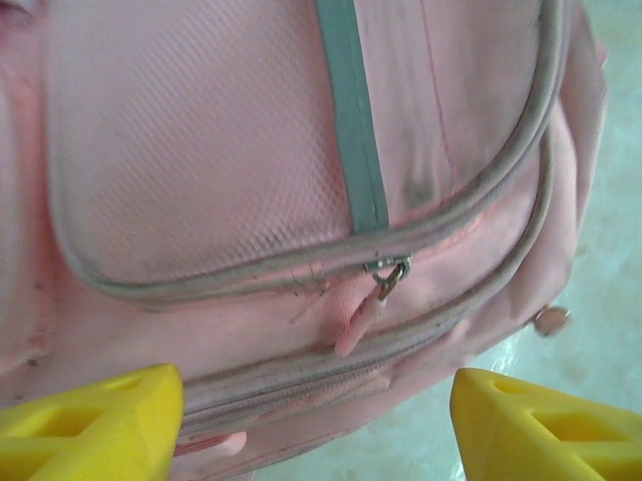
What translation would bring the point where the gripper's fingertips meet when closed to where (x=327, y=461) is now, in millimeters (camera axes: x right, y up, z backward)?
(6, -75, -102)

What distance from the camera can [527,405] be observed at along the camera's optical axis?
0.236ft

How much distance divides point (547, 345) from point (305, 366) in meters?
0.153

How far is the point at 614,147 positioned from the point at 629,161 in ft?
0.039

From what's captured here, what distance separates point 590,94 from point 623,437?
0.151 meters

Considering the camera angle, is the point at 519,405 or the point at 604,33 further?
the point at 604,33

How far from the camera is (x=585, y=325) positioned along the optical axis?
214 mm

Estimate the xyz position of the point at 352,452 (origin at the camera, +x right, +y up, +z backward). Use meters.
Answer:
(0.019, -0.105, -0.197)

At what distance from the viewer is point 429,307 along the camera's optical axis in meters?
0.134

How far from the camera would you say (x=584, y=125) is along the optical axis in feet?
0.526

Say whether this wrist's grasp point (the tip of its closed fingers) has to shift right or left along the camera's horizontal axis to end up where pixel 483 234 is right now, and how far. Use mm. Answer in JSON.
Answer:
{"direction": "right", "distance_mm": 57}

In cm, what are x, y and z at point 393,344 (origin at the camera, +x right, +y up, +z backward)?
(2.7, -3.4, -13.3)

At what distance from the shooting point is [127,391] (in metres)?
0.078

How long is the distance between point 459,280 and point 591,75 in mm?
110

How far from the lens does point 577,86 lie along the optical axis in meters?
0.162

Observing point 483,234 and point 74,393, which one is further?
point 483,234

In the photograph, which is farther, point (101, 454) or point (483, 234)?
point (483, 234)

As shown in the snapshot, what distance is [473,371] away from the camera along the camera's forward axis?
0.087 m

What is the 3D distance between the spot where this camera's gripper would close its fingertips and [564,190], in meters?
0.121

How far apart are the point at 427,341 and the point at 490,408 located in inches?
2.53

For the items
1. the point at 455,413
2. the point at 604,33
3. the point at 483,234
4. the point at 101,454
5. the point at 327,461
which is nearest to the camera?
the point at 101,454

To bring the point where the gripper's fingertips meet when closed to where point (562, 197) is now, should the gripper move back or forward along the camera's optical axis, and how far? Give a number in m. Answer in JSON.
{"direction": "forward", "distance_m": 0.053}

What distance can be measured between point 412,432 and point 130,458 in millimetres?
164

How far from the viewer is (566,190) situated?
148 mm

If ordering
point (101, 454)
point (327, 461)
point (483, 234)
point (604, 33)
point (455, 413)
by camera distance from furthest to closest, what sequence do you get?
point (604, 33)
point (327, 461)
point (483, 234)
point (455, 413)
point (101, 454)

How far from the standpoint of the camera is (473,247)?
13.4cm

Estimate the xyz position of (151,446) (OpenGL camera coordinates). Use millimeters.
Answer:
(-33, -41, -79)
